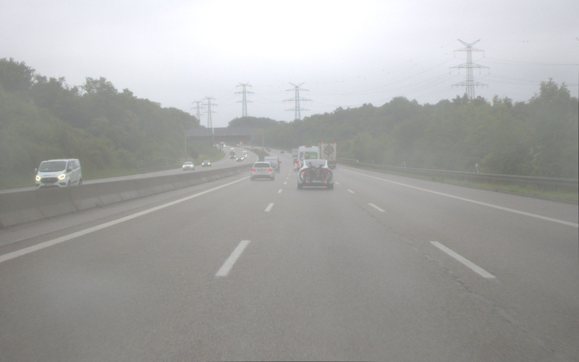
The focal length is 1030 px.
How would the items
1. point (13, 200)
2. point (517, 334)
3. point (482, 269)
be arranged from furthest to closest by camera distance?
point (13, 200), point (482, 269), point (517, 334)

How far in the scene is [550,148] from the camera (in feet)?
207

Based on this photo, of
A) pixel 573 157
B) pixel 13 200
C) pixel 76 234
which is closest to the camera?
pixel 76 234

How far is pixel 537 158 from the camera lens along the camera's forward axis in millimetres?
63413

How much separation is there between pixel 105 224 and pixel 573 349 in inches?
681

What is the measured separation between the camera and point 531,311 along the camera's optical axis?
1040cm

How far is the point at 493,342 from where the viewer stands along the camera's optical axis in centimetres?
881

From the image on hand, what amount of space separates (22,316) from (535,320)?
16.4 ft

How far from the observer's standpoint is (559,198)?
1554 inches

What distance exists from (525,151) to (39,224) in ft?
150

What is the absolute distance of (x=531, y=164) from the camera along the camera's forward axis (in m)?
62.8

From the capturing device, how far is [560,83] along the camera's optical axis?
58753 millimetres

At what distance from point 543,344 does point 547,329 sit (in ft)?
2.38

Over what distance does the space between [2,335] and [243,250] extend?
862 cm

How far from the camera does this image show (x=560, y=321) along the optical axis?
992 cm

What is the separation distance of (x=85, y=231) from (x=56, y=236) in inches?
58.6

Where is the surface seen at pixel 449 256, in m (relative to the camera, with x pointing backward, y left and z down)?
(-16.22, -2.53, 1.24)

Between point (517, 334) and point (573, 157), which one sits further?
point (573, 157)

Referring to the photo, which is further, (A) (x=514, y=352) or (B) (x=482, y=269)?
(B) (x=482, y=269)

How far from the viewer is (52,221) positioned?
83.3 ft

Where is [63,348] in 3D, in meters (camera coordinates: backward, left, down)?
(-8.41, 1.83, 1.38)

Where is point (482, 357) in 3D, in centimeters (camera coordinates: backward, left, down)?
(-796, -150, 138)

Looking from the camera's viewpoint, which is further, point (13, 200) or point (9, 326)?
point (13, 200)
